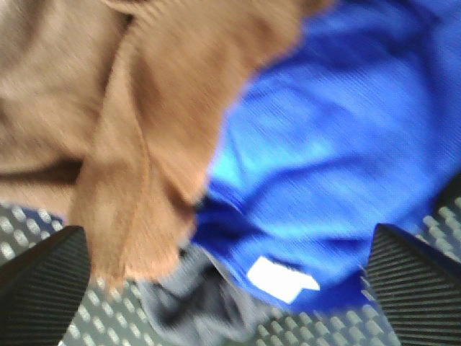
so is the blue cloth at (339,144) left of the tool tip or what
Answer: no
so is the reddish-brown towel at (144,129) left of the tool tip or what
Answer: yes
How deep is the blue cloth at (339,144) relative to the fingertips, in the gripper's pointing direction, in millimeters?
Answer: The blue cloth at (339,144) is 63 millimeters ahead.
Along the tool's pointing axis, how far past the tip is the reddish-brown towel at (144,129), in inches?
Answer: 1.5 inches in the pointing direction.
